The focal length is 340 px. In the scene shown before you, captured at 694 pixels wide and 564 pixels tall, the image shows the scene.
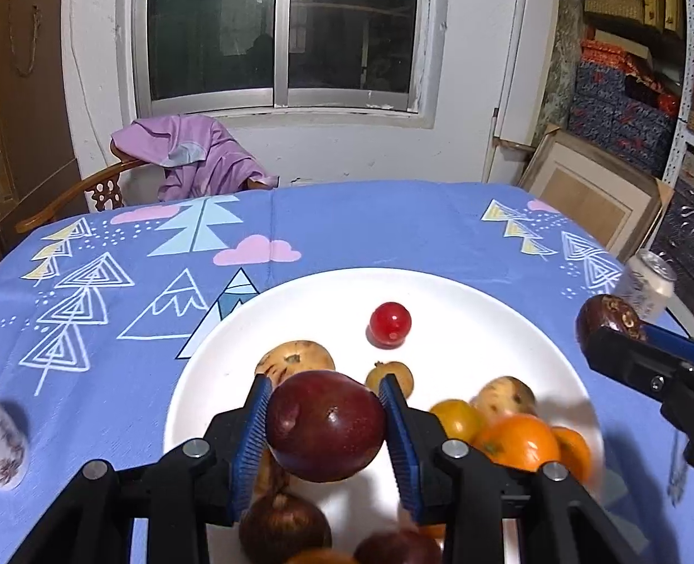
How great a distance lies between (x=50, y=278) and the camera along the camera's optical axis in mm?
277

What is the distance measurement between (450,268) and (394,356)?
0.147 m

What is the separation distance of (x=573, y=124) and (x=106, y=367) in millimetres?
1745

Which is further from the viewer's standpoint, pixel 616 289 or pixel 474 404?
pixel 616 289

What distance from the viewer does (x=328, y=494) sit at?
0.512 ft

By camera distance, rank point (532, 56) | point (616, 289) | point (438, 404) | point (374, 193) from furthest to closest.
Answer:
point (532, 56), point (374, 193), point (616, 289), point (438, 404)

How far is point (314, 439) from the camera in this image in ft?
0.297

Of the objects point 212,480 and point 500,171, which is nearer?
point 212,480

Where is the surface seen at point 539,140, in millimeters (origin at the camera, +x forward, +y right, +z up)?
(1263, 864, 633)

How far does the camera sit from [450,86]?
114.8 cm

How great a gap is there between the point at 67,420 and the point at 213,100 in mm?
1274

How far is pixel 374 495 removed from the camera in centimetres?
15.8

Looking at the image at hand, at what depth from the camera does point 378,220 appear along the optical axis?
1.330 ft

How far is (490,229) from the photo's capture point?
0.427 metres

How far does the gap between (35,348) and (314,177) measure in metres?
1.170

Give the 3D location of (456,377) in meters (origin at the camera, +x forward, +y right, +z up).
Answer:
(0.227, 0.078, -0.066)

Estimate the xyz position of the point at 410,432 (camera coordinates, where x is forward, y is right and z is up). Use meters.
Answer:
(0.084, 0.017, -0.039)

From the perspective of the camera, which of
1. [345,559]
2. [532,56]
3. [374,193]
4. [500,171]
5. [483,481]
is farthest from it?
[500,171]

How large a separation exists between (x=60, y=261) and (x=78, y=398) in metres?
0.214

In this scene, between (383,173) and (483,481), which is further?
(383,173)

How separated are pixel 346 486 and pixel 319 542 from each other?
0.046m

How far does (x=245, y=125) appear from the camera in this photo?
1.112m

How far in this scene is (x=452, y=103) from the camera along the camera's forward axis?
119.2 centimetres
